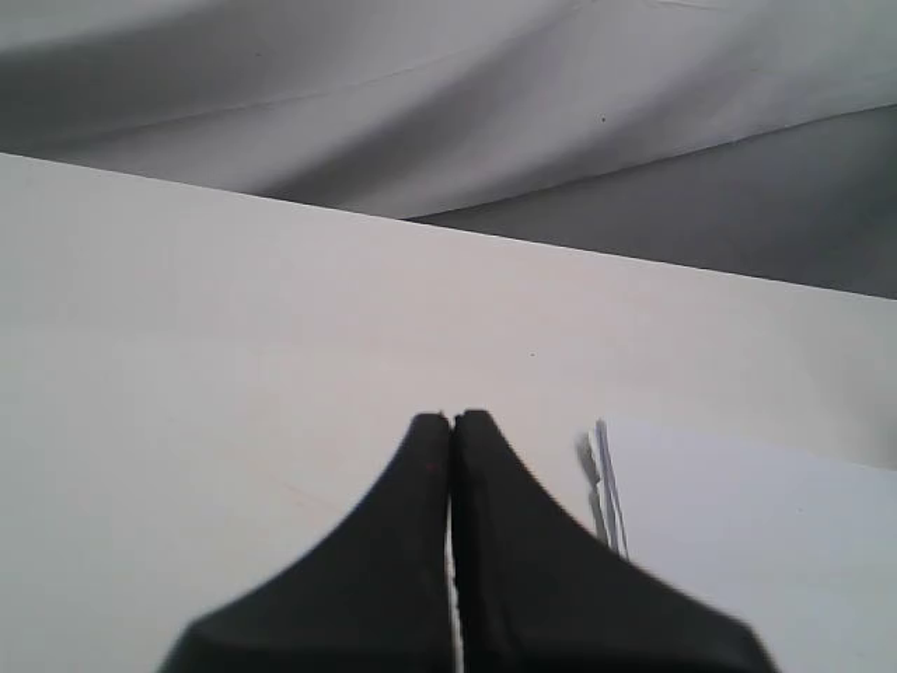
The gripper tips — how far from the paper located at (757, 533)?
approx. 12.9 in
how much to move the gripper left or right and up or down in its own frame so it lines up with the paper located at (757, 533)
6.7 in right; 7.1 in down
